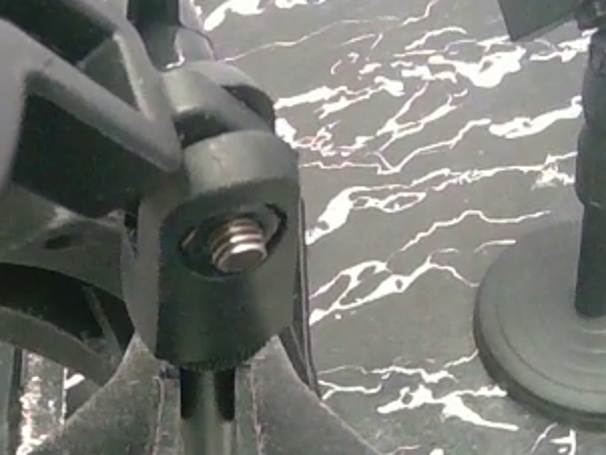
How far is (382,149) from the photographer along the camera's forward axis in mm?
498

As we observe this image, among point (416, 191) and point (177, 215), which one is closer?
point (177, 215)

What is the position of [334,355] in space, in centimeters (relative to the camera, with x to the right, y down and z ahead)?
(1.6, 6.8, 42.2)

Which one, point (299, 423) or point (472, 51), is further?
point (472, 51)

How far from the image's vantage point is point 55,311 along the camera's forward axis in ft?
0.602

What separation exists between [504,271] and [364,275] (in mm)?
76

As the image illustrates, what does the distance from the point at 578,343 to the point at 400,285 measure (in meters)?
0.098

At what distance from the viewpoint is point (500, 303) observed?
1.319 ft

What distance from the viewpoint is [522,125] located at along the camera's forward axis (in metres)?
0.484

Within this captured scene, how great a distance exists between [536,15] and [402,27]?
0.297 meters

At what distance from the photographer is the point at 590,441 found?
0.370 m

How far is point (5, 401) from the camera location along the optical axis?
45.4cm

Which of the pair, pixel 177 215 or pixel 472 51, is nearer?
pixel 177 215

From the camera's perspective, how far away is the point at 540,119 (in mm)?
484

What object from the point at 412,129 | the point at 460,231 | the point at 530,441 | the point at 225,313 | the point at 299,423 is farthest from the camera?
the point at 412,129

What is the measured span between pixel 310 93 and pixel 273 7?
4.04 inches

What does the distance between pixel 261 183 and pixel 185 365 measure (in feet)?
0.115

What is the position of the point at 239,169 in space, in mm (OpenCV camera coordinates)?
(-8, -7, 101)

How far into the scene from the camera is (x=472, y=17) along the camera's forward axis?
1.796 ft

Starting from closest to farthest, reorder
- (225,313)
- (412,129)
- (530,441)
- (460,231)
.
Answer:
(225,313) < (530,441) < (460,231) < (412,129)

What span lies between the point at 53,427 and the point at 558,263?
28.8 centimetres

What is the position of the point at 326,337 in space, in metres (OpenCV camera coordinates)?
(0.012, 0.060, 0.430)

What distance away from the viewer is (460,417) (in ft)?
1.276
